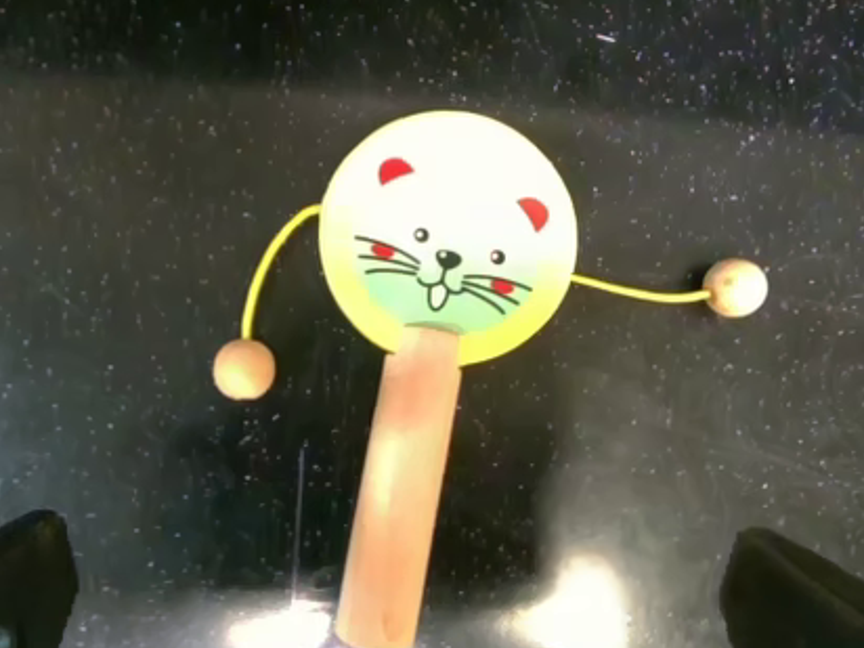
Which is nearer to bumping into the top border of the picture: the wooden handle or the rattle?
The rattle.
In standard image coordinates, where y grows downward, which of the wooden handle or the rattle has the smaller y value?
The rattle.
